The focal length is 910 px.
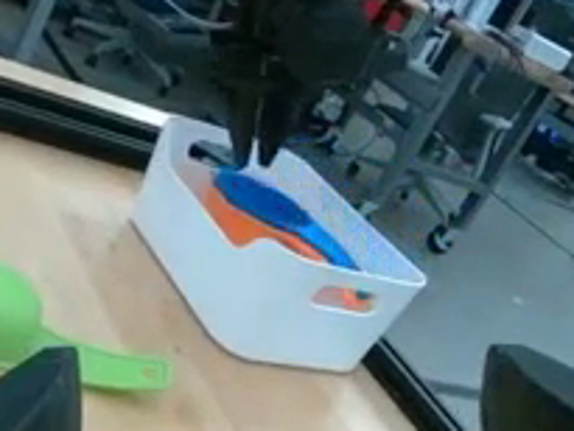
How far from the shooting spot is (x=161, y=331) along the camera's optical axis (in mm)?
531

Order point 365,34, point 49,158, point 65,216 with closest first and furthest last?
point 365,34 < point 65,216 < point 49,158

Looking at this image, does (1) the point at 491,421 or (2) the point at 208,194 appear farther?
(2) the point at 208,194

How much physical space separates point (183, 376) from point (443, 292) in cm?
332.3

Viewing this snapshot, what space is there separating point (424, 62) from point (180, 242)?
138.29 inches

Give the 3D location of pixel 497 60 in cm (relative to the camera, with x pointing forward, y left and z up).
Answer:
(375.1, -82.6, 62.1)

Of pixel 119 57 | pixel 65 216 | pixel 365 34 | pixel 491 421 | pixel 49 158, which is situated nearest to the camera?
pixel 491 421

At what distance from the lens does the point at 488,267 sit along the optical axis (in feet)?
14.41

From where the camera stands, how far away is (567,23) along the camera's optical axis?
532.3cm

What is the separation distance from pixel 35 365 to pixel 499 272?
4403 millimetres

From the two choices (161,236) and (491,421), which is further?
(161,236)

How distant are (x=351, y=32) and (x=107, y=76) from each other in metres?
3.45

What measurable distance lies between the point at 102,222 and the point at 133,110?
252 millimetres

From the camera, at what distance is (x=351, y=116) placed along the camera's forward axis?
4324 mm

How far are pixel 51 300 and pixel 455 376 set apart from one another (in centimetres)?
265.1

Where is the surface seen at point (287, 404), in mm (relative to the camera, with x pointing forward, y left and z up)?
(535, 1, -111)

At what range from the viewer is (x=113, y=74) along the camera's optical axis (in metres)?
3.91

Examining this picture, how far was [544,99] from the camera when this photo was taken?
4121 millimetres

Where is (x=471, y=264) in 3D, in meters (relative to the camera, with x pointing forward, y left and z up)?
(4.288, -0.833, -0.227)

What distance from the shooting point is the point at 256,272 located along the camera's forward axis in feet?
1.75

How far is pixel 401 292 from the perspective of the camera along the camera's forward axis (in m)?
0.58

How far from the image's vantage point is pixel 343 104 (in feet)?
14.28
